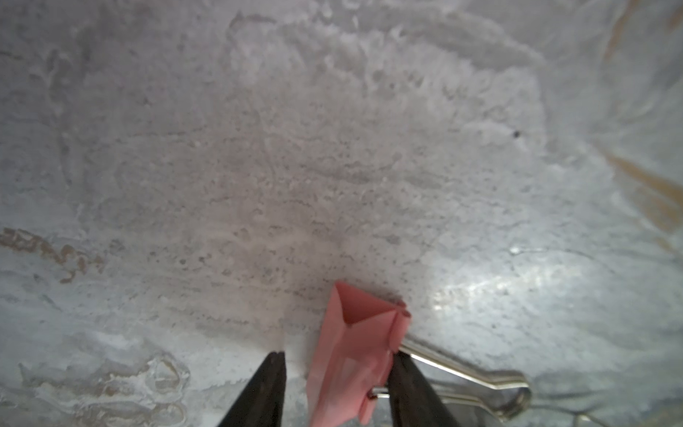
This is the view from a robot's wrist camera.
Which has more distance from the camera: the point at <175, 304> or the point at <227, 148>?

point at <175, 304>

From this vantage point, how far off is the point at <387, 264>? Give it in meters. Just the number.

0.082

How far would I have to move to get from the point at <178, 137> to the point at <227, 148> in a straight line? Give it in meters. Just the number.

0.016

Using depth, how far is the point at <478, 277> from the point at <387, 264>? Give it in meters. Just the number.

0.029

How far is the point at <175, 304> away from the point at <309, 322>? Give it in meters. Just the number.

0.055

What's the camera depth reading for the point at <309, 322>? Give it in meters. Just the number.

0.091

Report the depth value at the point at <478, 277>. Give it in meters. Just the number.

0.080

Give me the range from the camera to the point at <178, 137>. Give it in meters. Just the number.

0.077

